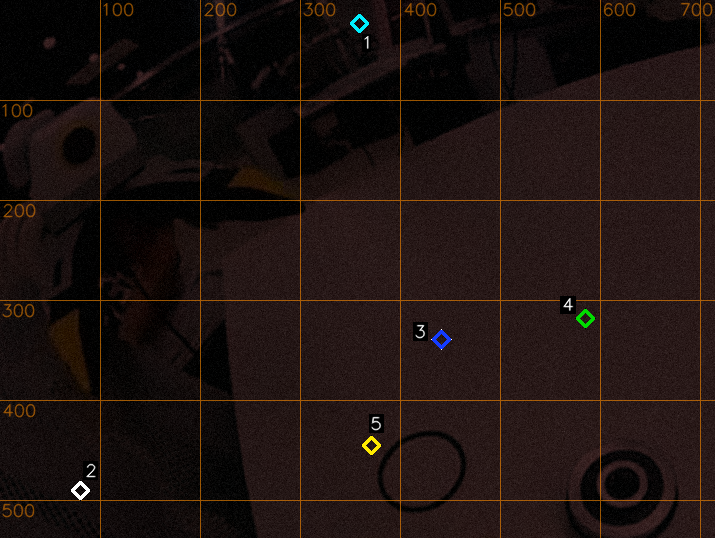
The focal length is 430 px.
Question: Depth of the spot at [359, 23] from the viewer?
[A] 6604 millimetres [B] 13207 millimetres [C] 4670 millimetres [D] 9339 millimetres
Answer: C

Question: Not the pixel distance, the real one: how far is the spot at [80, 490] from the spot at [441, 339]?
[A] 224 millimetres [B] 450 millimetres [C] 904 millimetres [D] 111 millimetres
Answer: A

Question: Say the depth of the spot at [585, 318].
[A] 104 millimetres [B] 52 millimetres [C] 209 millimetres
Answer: C

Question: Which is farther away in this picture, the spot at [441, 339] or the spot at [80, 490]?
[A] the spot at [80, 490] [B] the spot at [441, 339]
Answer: B

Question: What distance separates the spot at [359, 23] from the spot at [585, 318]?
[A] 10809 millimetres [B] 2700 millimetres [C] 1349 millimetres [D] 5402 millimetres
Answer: D

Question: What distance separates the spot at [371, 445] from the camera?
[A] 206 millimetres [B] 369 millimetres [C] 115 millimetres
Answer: A

